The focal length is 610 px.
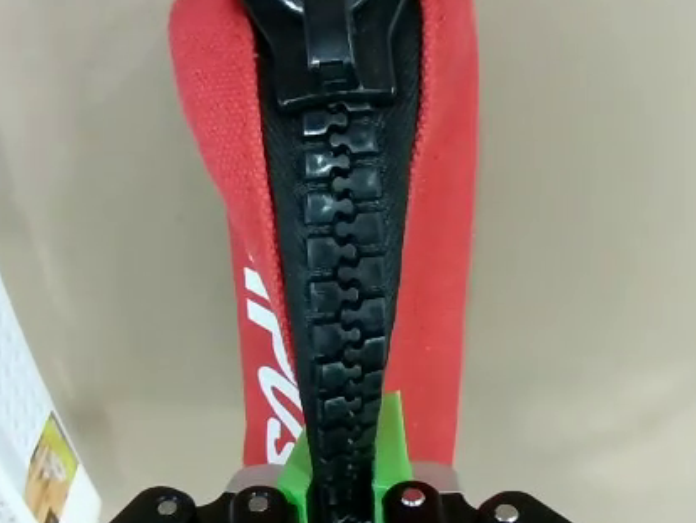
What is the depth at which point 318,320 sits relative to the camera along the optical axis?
0.10 m

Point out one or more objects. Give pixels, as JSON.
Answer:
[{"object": "pouch", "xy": [432, 148]}]

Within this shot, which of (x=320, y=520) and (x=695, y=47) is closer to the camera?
(x=320, y=520)

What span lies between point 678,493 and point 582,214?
21.7cm

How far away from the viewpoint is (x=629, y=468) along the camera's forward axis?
1.003 feet

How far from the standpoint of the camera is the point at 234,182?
0.10m

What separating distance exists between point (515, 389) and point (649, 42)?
165mm

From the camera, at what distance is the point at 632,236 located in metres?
0.23

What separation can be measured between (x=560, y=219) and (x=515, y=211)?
19mm

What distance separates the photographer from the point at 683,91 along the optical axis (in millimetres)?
198

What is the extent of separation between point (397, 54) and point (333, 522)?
9.3 centimetres

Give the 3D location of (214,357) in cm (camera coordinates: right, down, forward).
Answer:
(-6.1, 4.4, 27.2)

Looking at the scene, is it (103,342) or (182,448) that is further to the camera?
(182,448)

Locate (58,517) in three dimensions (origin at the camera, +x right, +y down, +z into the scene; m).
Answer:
(-0.150, 0.133, 0.273)

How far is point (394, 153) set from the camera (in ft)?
0.33

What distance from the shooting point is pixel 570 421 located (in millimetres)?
286

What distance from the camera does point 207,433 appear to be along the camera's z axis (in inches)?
11.83
